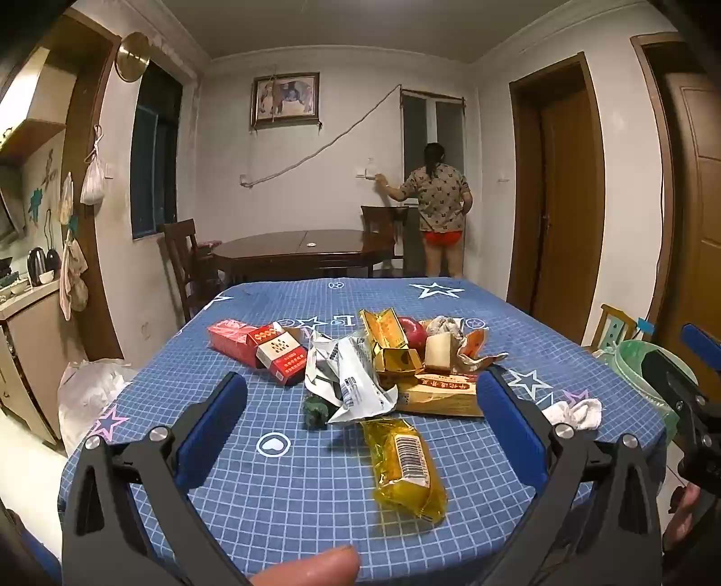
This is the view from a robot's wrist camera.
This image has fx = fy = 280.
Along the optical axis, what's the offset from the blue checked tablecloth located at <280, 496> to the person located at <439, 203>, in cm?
Approx. 177.7 cm

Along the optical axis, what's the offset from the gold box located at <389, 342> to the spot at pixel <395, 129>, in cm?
Approx. 181.8 cm

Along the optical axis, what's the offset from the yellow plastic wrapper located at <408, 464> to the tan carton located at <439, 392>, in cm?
Approx. 10.6 cm

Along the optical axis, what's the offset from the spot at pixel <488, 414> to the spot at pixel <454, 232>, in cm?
Approx. 196.0 cm

